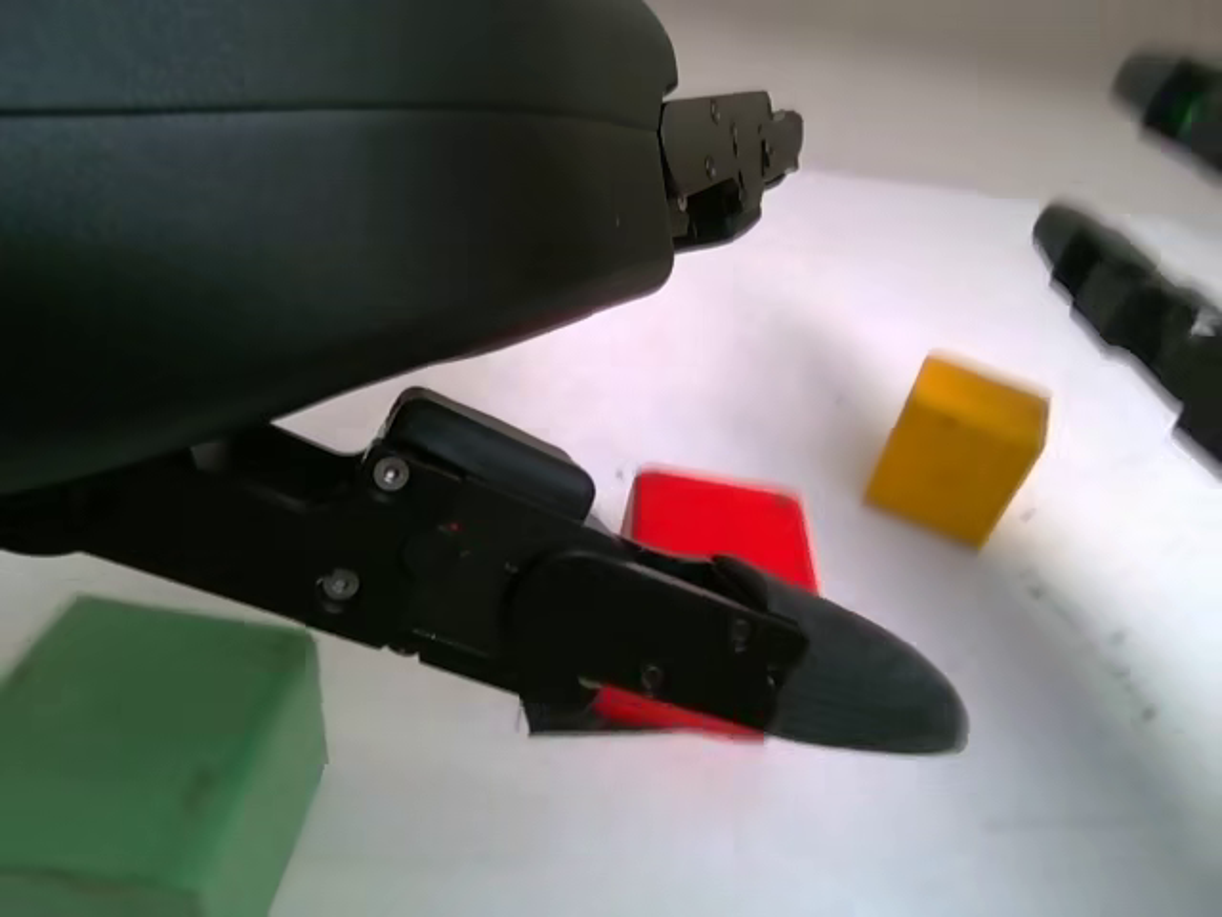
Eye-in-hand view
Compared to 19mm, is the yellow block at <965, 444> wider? Yep.
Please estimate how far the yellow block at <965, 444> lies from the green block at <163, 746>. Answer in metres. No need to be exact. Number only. 0.24
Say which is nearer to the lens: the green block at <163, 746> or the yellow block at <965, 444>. green block
